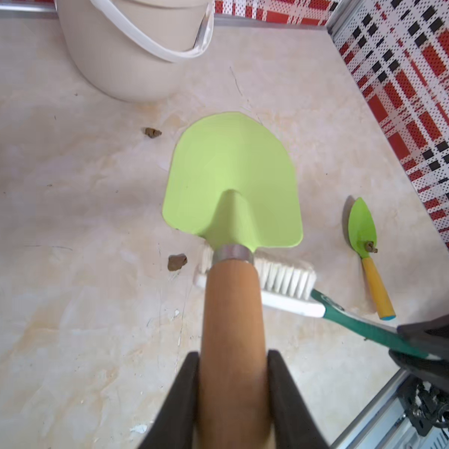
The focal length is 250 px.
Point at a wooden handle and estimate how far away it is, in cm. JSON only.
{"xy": [233, 399], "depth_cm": 6.9}
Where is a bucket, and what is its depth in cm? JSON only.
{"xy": [134, 44], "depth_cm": 28.3}
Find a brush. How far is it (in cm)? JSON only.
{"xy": [288, 278], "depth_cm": 16.5}
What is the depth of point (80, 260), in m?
0.307
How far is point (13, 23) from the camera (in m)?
0.365
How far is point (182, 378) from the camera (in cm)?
7.3
